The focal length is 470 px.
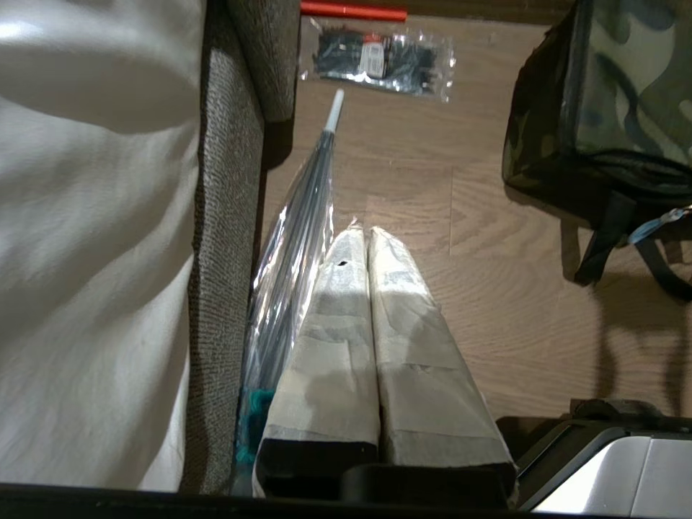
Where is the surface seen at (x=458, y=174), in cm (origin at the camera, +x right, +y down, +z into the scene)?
(15.9, -12.1, 68.1)

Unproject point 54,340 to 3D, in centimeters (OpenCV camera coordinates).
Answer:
(-11.0, 3.1, 16.9)

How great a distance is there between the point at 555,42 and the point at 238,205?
428mm

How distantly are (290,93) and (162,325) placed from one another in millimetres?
355

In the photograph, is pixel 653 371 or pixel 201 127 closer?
pixel 201 127

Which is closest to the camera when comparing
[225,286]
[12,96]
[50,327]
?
[12,96]

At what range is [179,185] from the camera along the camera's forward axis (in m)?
0.272

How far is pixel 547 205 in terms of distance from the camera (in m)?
0.676

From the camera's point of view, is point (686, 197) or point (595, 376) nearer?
point (686, 197)

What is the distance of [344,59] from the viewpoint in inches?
27.53

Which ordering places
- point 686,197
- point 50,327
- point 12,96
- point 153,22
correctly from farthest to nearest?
point 686,197
point 153,22
point 50,327
point 12,96

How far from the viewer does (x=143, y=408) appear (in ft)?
0.725

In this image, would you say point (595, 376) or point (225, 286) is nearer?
point (225, 286)

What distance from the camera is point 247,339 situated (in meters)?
0.570

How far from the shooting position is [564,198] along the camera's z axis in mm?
638

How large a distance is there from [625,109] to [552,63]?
3.93 inches

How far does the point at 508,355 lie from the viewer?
64.1 cm

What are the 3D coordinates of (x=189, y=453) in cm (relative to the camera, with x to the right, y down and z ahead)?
(-11.2, 13.9, 32.6)

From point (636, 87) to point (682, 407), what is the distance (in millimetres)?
420

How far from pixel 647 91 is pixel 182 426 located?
56.2 cm

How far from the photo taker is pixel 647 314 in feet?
2.154

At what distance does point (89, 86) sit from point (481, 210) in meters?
0.576

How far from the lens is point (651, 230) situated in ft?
2.026
